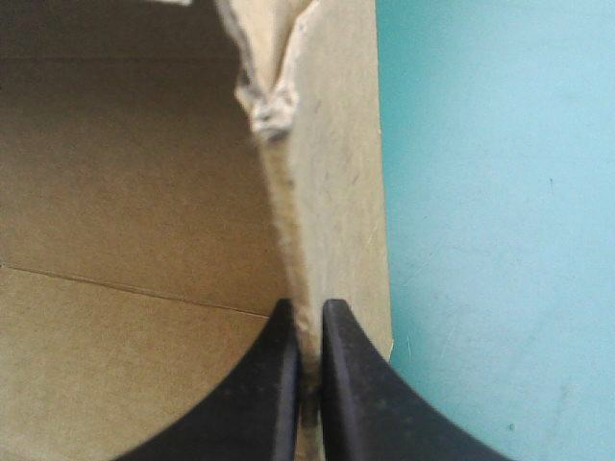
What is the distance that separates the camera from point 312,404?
106 millimetres

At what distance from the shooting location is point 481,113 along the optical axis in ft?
1.233

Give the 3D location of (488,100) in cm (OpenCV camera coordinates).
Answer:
(14.4, -8.6, 37.9)

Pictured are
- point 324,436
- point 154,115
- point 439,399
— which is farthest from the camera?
point 439,399

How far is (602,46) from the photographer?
1.220ft

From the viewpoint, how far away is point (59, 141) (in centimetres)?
22.1

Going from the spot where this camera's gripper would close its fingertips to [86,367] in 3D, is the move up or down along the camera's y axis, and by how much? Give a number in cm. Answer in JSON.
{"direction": "down", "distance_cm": 4.7}

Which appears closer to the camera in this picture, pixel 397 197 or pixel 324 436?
pixel 324 436

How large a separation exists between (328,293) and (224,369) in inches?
5.06

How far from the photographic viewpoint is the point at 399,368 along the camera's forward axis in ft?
1.041

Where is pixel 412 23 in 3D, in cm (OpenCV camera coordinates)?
(9.6, -16.7, 43.1)

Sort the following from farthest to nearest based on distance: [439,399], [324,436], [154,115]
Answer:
[439,399]
[154,115]
[324,436]

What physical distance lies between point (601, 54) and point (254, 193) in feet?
1.051

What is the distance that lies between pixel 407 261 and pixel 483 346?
0.074 meters

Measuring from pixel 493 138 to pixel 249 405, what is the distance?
13.37 inches

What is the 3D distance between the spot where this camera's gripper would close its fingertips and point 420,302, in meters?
0.223

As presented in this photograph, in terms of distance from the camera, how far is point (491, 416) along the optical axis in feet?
0.959

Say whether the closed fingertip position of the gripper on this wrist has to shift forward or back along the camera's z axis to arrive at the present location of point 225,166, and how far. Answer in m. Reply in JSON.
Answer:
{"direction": "forward", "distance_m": 0.078}

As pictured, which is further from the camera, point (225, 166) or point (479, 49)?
point (479, 49)

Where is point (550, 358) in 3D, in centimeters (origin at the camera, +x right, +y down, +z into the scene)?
(15.0, 9.3, 29.6)

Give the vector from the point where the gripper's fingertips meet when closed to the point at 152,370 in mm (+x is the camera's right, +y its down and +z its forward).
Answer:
(-76, 47, 110)

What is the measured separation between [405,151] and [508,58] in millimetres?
115

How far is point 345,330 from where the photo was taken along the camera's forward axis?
99 millimetres

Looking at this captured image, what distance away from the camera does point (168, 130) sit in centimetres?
19.9

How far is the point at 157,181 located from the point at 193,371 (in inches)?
3.62

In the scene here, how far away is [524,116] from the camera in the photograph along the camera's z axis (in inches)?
14.39

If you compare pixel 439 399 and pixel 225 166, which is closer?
pixel 225 166
